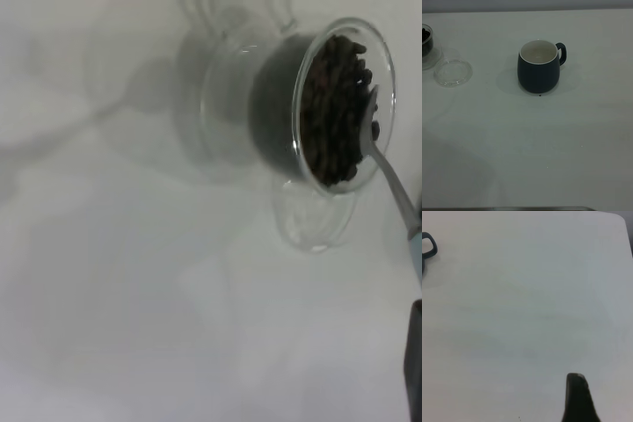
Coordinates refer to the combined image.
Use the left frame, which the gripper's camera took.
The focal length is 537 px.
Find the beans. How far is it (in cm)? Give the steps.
Location: (327, 115)
Edge pixels: (324, 184), (342, 35)
Apparent size = sqrt((342 - 324)^2 + (184 - 35)^2) = 150 px
Physical size: about 7.5 cm
Depth = focal length * physical size / apparent size = 537 * 7.5 / 150 = 26.9 cm
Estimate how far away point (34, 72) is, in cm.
24.5
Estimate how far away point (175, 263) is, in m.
0.318
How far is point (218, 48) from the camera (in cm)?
31.4
